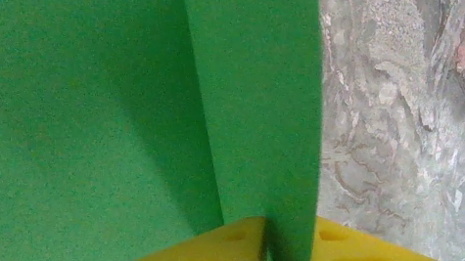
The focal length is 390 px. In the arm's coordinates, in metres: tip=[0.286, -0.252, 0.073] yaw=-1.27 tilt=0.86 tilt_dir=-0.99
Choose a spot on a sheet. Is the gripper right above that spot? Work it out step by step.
Sheet: at (106, 112)
Spot straight below the gripper: (175, 180)
Offset right in the image ≈ -0.019 m
Offset up in the image ≈ 0.026 m
Image right, in the arm's axes = (cos(yaw), sin(yaw)) = (cos(-1.27), sin(-1.27)) = (0.296, -0.955)
Image up, in the arm's axes = (-sin(yaw), cos(yaw)) = (0.955, 0.296)
Move = offset right · image right + offset up · image up = -0.019 · (0.296, -0.955) + 0.026 · (0.955, 0.296) = (0.019, 0.026) m
Goal = tip + move = (0.286, -0.252) + (0.019, 0.026) = (0.305, -0.226) m
Distance to move = √(0.019² + 0.026²) = 0.032 m
Lined up (within 0.02 m)? 0.032 ≥ 0.02, so no
